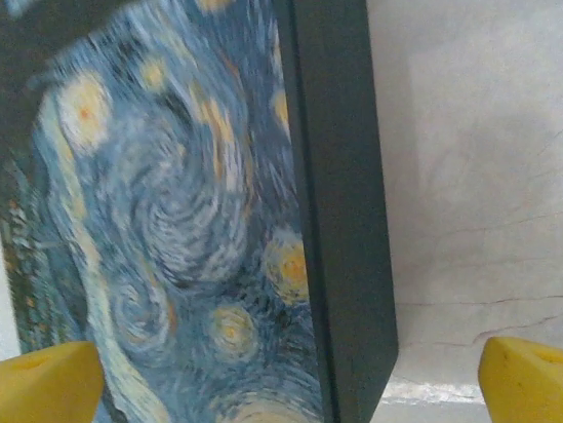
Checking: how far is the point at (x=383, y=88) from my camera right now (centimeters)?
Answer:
15 cm
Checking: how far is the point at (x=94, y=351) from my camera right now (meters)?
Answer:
0.09 m
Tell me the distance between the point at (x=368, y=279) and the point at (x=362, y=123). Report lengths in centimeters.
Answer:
5 cm
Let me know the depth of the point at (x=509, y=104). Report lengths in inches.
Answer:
5 in
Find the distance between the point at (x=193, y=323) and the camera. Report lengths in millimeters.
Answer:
109 mm
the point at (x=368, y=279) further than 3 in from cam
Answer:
yes
